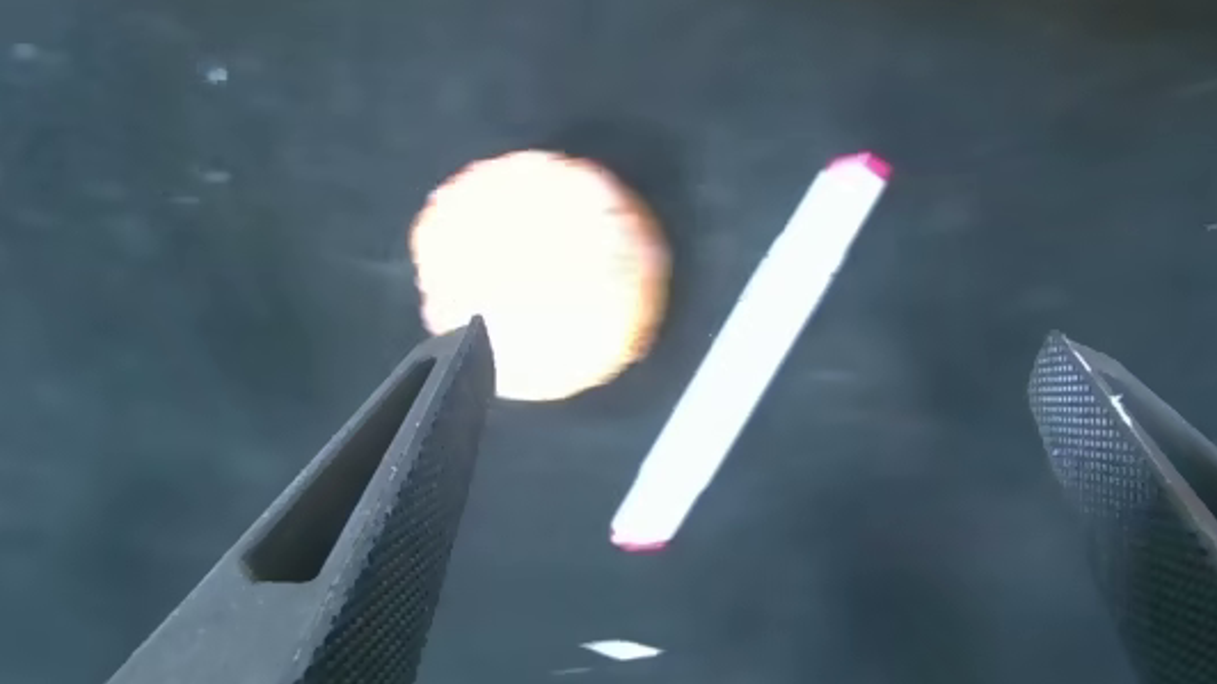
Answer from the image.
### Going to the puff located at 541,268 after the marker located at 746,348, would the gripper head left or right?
Left

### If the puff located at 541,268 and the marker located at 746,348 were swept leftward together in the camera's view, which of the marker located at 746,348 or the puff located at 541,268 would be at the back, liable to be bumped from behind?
The marker

